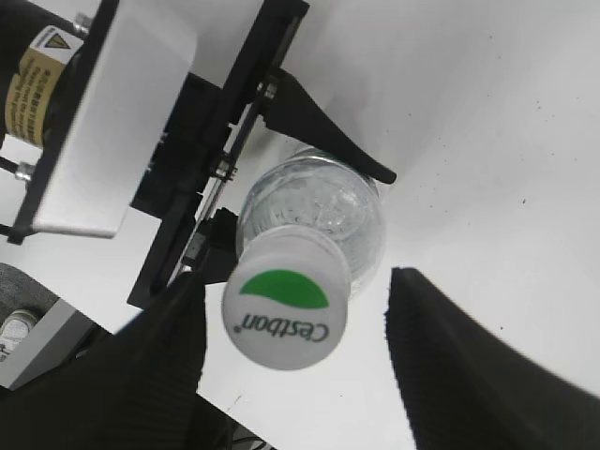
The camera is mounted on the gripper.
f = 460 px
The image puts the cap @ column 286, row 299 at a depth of 11 cm.
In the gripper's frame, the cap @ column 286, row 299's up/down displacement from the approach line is 1 cm up.
